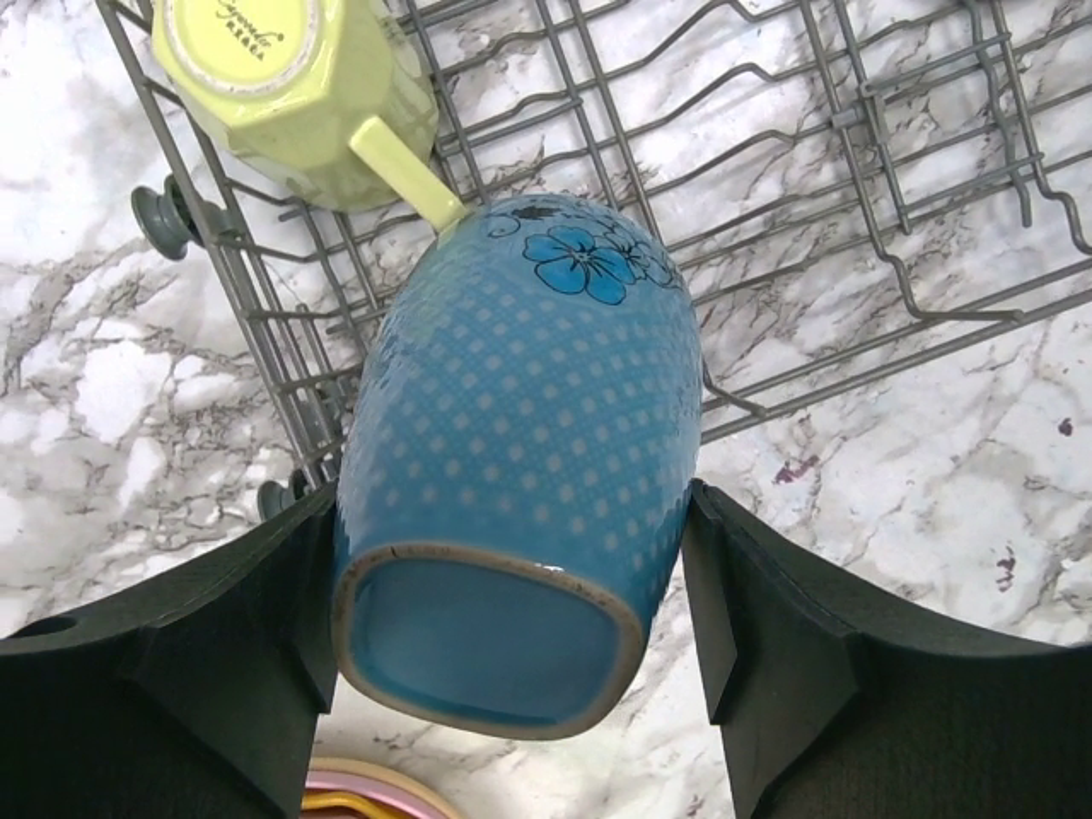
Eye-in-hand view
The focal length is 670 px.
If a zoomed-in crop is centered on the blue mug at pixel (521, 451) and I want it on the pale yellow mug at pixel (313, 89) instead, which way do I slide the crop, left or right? Left.
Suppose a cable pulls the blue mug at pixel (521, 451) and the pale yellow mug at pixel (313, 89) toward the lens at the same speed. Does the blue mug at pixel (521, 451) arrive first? Yes.
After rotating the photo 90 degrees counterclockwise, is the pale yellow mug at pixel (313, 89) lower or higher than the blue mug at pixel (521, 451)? Lower.
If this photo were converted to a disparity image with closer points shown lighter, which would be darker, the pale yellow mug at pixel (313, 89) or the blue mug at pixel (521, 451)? The pale yellow mug.
